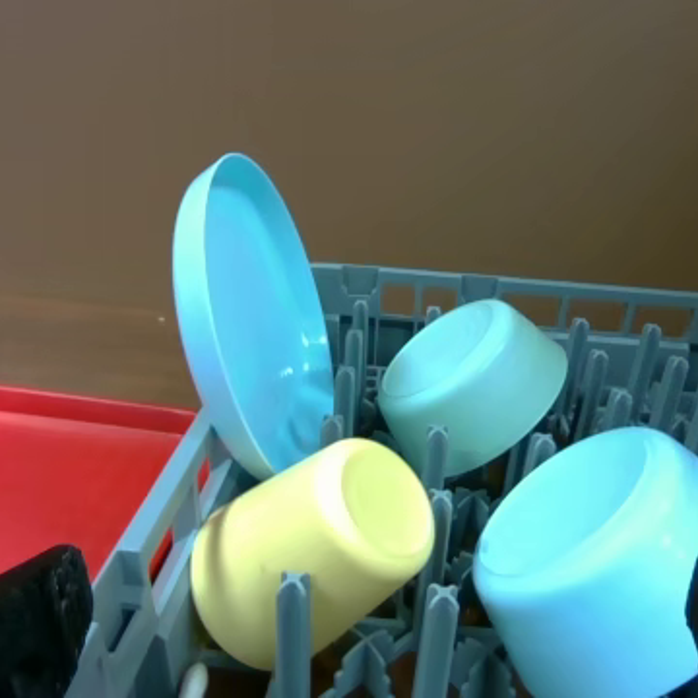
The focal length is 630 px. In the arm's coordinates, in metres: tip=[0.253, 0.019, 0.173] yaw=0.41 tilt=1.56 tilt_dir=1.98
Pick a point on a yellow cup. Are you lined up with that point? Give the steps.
Yellow cup: pixel (332, 522)
Where the gripper would land, going straight down: below the picture
Offset right in the picture ≈ -0.015 m
Offset up in the picture ≈ 0.101 m
Picture right, in the arm's axes = (cos(yaw), sin(yaw)) = (cos(0.41), sin(0.41)) = (0.917, 0.399)
Picture up, in the arm's axes = (-sin(yaw), cos(yaw)) = (-0.399, 0.917)
Move = offset right * picture right + offset up * picture up = -0.015 * (0.917, 0.399) + 0.101 * (-0.399, 0.917) = (-0.054, 0.087) m
New position = tip + move = (0.253, 0.019) + (-0.054, 0.087) = (0.199, 0.106) m
Length of the move = sqrt((-0.054)^2 + 0.087^2) = 0.102 m
Lined up (within 0.02 m)? 0.102 >= 0.02, so no
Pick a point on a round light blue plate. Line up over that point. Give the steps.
Round light blue plate: pixel (243, 278)
Where the gripper would land, going straight down: below the picture
Offset right in the picture ≈ -0.082 m
Offset up in the picture ≈ 0.270 m
Picture right, in the arm's axes = (cos(yaw), sin(yaw)) = (cos(0.41), sin(0.41)) = (0.917, 0.399)
Picture up, in the arm's axes = (-sin(yaw), cos(yaw)) = (-0.399, 0.917)
Move = offset right * picture right + offset up * picture up = -0.082 * (0.917, 0.399) + 0.270 * (-0.399, 0.917) = (-0.183, 0.215) m
New position = tip + move = (0.253, 0.019) + (-0.183, 0.215) = (0.070, 0.234) m
Length of the move = sqrt((-0.183)^2 + 0.215^2) = 0.282 m
Already lined up (within 0.02 m)? 0.282 >= 0.02, so no
